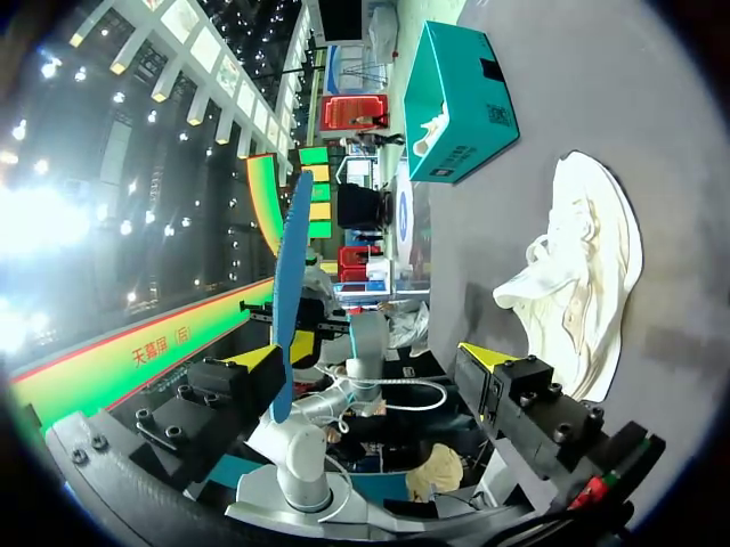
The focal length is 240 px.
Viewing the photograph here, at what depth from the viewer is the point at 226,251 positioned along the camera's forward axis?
256.17 inches

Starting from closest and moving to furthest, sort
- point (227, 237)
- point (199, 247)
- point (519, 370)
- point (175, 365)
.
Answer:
1. point (519, 370)
2. point (175, 365)
3. point (199, 247)
4. point (227, 237)

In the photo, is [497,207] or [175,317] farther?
[175,317]

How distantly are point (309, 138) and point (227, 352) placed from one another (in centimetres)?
782.0

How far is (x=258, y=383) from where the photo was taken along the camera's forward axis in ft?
0.265

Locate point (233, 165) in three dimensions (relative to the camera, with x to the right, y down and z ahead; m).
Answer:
(-4.326, -3.044, 6.367)

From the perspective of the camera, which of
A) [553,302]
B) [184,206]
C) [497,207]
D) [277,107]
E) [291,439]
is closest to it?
[553,302]

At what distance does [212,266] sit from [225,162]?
3.163 meters

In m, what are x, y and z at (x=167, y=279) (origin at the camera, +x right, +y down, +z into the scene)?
(-4.831, 0.431, 4.263)

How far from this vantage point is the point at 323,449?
15.64 inches

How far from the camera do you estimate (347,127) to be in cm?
690.3

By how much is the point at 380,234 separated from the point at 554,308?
23.495 feet

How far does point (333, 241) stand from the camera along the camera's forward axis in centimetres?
804.9

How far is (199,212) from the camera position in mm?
5265

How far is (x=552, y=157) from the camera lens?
0.254 metres

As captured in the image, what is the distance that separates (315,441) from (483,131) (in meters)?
0.662

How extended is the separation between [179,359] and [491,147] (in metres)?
6.514

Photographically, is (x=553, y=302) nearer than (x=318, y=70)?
Yes

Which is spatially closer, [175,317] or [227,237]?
[175,317]

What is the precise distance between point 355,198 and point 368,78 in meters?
4.141

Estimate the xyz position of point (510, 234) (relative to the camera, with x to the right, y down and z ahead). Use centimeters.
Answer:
(26.4, -5.2, 39.9)

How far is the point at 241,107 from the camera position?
5839mm

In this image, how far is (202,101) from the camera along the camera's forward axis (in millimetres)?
4201
